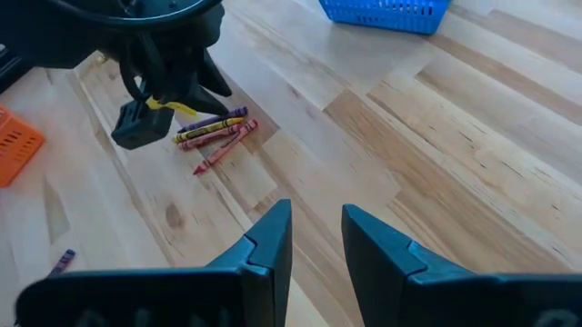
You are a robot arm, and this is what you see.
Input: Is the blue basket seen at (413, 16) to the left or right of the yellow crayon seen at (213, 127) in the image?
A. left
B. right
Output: B. right
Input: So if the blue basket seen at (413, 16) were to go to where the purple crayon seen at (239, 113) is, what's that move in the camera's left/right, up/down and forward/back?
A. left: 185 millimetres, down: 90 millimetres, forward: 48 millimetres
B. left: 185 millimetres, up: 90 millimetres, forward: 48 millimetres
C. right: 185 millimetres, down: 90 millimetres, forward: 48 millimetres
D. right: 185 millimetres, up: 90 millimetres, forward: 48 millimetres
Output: A. left: 185 millimetres, down: 90 millimetres, forward: 48 millimetres
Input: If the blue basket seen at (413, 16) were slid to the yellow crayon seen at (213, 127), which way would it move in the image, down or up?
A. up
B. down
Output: B. down
